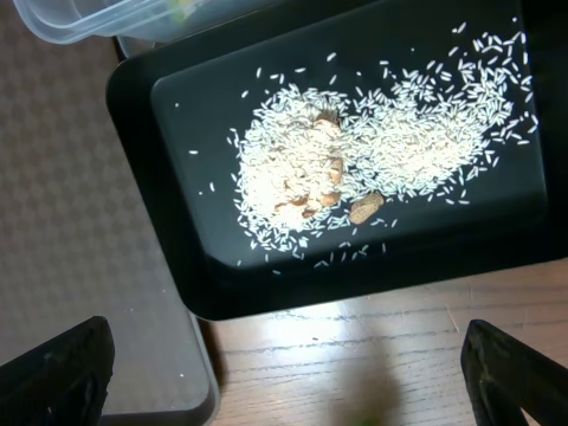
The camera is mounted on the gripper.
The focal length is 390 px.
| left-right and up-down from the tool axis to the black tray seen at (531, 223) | 16.8 centimetres right, 4.4 centimetres down. |
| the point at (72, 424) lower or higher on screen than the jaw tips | Lower. |
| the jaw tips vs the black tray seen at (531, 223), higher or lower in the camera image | Lower. |
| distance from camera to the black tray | 25.9 centimetres. |
